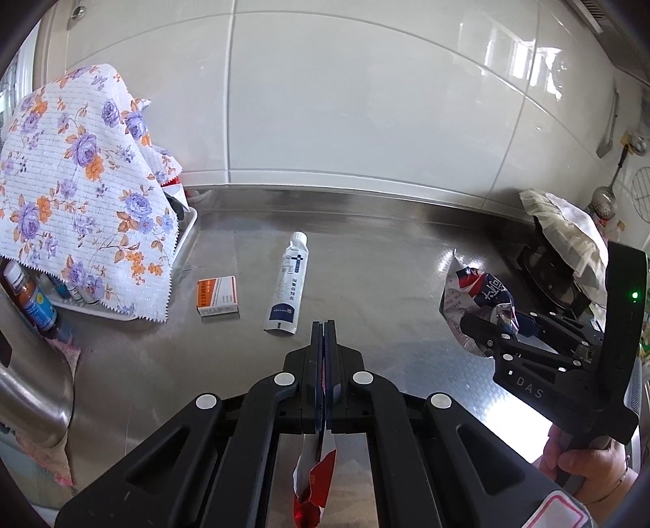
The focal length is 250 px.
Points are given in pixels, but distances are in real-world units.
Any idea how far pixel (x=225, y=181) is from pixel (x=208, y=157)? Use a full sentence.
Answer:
Going straight from pixel (x=225, y=181) to pixel (x=208, y=157) covers 0.060 metres.
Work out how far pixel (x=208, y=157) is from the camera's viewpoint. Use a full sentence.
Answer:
The camera's distance to pixel (x=208, y=157) comes out to 0.388 metres.
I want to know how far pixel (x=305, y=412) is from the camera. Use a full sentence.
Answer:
The photo places pixel (x=305, y=412) at a depth of 0.067 metres.
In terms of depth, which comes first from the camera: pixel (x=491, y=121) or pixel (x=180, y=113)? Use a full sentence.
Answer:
For pixel (x=491, y=121) versus pixel (x=180, y=113), closer to the camera is pixel (x=180, y=113).
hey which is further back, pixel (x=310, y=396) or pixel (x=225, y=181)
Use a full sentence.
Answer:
Of pixel (x=310, y=396) and pixel (x=225, y=181), the one farther from the camera is pixel (x=225, y=181).
